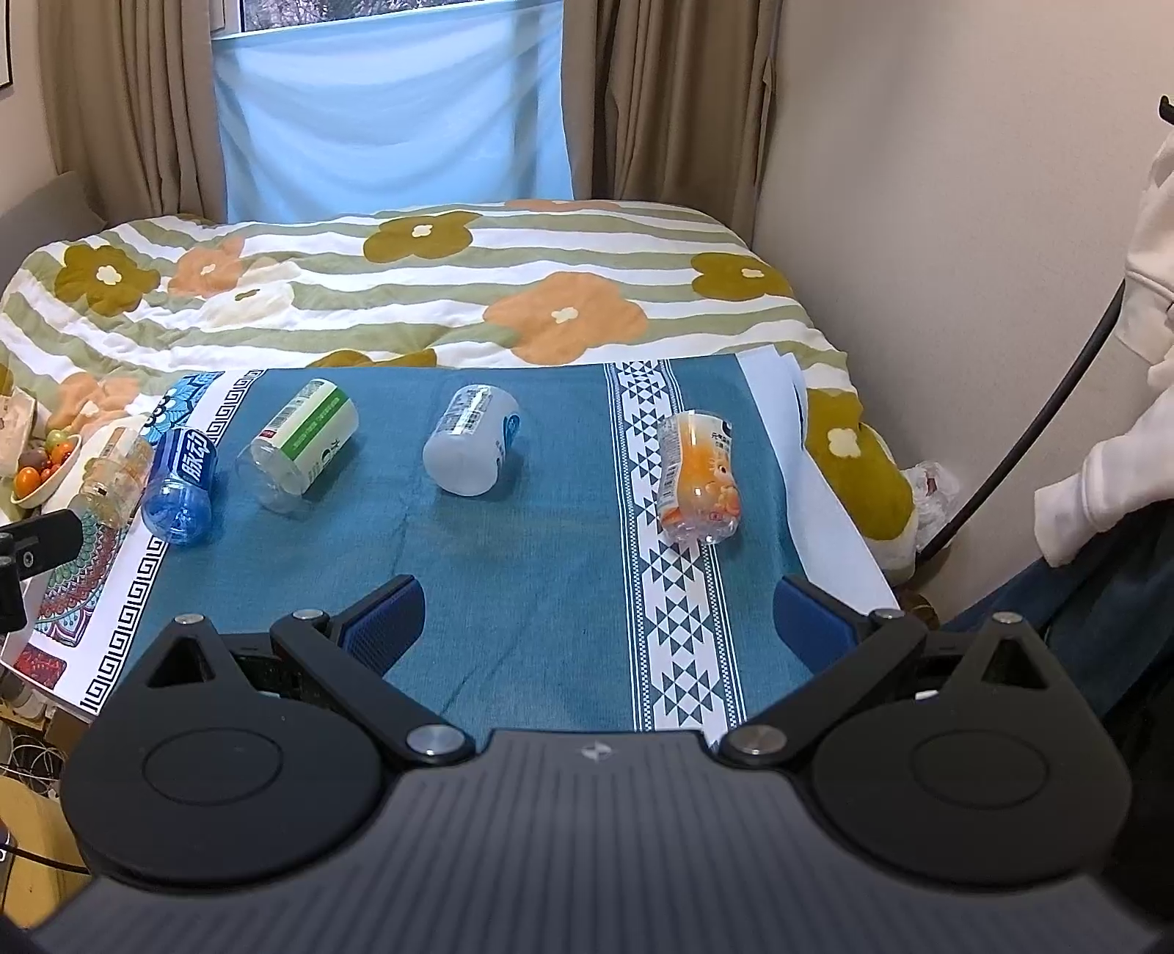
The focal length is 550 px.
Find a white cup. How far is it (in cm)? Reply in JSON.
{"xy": [472, 441], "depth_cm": 40.2}
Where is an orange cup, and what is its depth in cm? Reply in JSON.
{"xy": [696, 479], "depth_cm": 38.4}
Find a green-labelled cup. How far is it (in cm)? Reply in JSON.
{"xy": [304, 445], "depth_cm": 40.1}
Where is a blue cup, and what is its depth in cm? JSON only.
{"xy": [179, 489], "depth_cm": 35.2}
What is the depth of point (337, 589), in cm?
36.7
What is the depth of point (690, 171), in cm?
146.9
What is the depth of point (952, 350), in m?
0.80
